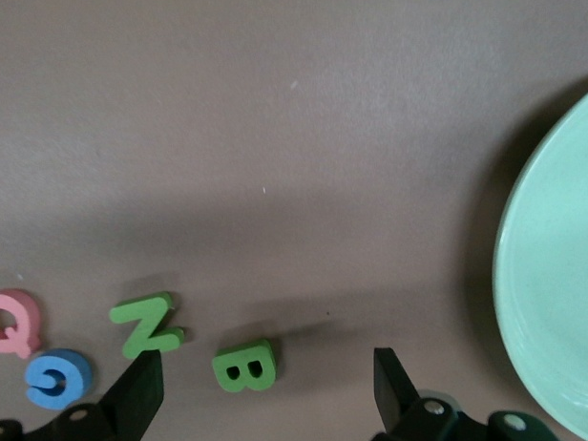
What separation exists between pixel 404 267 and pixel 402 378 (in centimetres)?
7.6

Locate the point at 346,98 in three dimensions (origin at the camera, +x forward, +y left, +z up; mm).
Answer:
(178, -26, 59)

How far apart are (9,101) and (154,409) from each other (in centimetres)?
16.2

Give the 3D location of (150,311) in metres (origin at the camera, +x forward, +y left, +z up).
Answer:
(0.188, 0.073, -0.047)

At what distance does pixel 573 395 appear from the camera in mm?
185

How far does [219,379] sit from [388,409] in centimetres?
10.0

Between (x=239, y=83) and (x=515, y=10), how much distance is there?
13.4 centimetres

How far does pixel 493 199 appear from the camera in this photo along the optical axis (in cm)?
18.3

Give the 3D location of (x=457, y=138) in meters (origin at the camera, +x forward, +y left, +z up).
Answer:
(0.180, -0.080, 0.040)

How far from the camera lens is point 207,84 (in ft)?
0.58

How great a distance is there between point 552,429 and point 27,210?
11.94 inches

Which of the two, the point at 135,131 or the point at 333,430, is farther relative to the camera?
the point at 333,430

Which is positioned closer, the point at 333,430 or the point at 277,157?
the point at 277,157

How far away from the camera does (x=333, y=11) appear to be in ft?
0.56

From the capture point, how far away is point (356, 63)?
0.17m

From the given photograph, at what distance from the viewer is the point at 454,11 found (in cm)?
17.2

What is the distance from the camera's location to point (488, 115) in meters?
0.18

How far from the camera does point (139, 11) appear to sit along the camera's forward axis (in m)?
0.17

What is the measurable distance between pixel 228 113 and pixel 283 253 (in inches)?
2.94

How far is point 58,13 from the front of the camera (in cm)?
17.3
